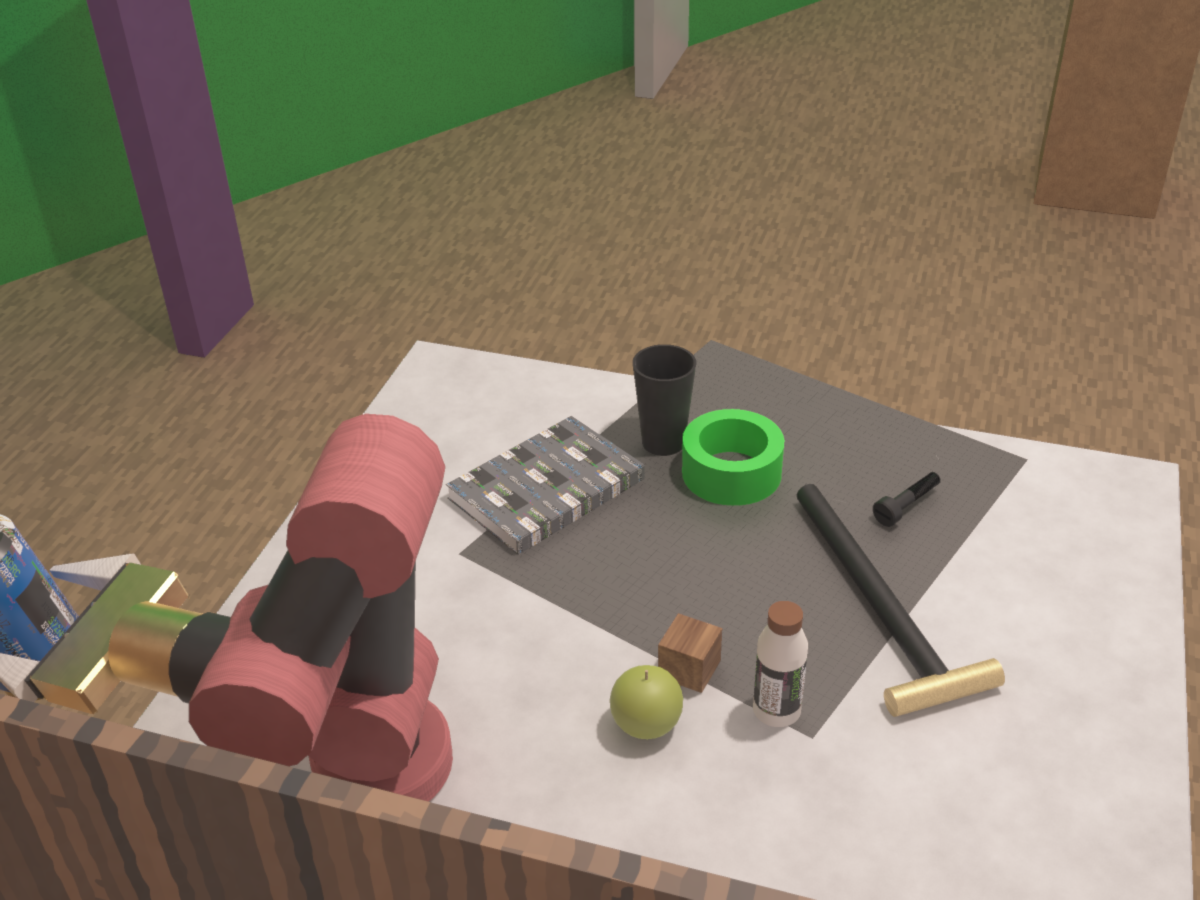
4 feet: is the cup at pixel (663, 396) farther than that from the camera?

yep

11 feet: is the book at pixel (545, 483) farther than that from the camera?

nope

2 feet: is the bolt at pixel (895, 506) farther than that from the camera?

yep

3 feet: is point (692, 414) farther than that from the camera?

yep

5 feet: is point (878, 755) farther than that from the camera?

nope

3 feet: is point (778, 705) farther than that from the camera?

yep

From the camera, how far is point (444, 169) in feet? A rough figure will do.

around 13 feet

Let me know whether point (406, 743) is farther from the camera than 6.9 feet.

nope

